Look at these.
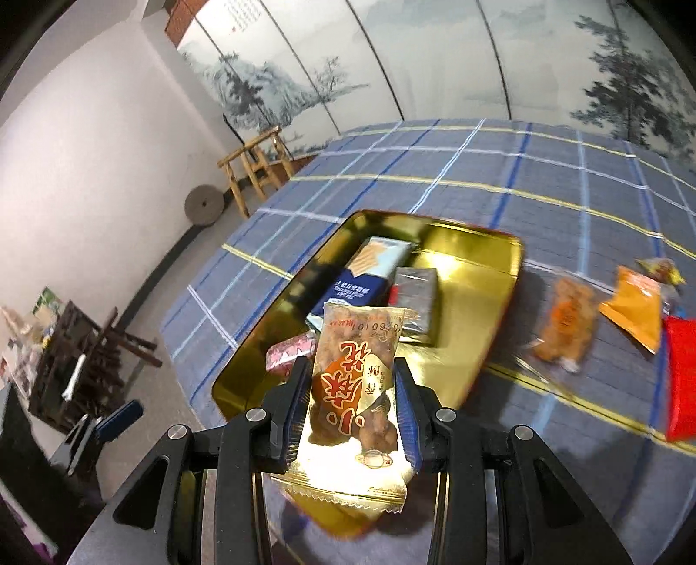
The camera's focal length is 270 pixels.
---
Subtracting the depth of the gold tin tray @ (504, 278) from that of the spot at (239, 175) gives 2594 mm.
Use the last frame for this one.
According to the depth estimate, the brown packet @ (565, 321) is 142 mm from the camera.
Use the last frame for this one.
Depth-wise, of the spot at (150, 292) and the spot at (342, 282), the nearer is the spot at (342, 282).
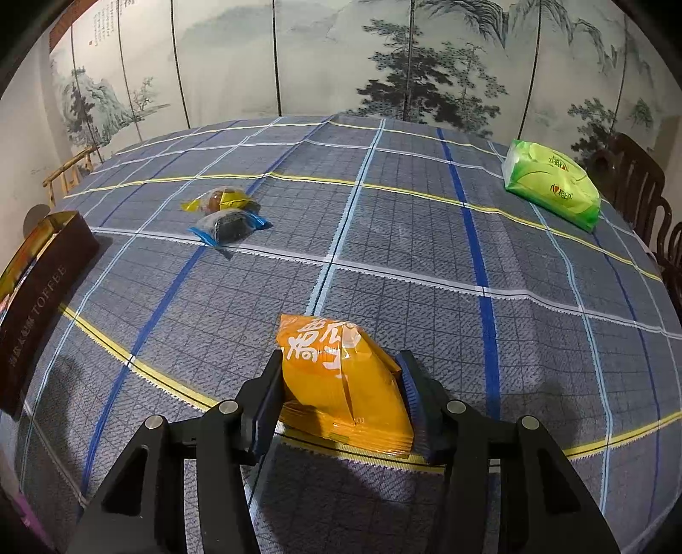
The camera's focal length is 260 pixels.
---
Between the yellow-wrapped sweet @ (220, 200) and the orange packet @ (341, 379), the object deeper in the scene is the yellow-wrapped sweet.
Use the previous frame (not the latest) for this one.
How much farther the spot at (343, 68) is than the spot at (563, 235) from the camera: 735 mm.
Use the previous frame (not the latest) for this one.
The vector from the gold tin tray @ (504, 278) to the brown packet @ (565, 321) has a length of 73 mm.
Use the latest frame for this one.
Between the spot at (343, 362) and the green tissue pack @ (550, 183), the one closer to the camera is the spot at (343, 362).
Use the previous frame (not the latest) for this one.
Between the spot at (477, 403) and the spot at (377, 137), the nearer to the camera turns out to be the spot at (477, 403).
